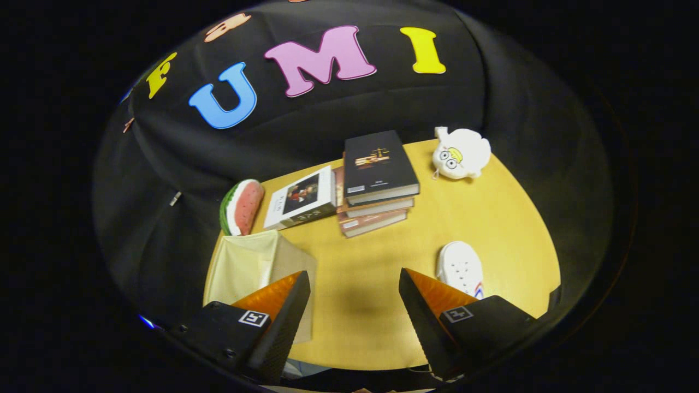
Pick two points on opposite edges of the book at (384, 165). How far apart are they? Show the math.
Actual span: about 16.7 cm
Edges: (344, 173), (410, 161)
Apparent span = sqrt((410 - 344)^2 + (173 - 161)^2) = 67 px
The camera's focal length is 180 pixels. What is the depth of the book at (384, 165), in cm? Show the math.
Depth = focal length * actual span / apparent span = 180 * 16.7 / 67 = 44.9 cm
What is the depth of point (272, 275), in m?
0.260
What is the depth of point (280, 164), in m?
0.821
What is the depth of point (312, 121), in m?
0.680
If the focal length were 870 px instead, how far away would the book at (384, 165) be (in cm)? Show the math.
Depth = focal length * actual span / apparent span = 870 * 16.7 / 67 = 216.9 cm
